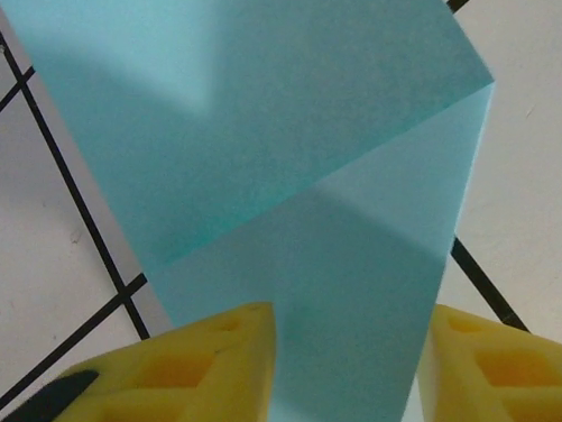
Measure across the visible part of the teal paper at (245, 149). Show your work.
Physical size ≈ 9.7 cm
Edges: (118, 218), (460, 33)
Apparent size = √((460 − 118)² + (218 − 33)²) = 389 px
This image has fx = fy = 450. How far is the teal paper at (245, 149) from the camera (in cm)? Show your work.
Distance = focal length × physical size / apparent size = 450 × 9.7 / 389 = 11.2 cm
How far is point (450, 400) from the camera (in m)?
0.073
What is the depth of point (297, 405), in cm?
10.5
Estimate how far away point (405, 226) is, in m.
0.103
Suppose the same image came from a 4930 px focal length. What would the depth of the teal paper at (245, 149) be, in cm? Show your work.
Distance = focal length × physical size / apparent size = 4930 × 9.7 / 389 = 122.9 cm
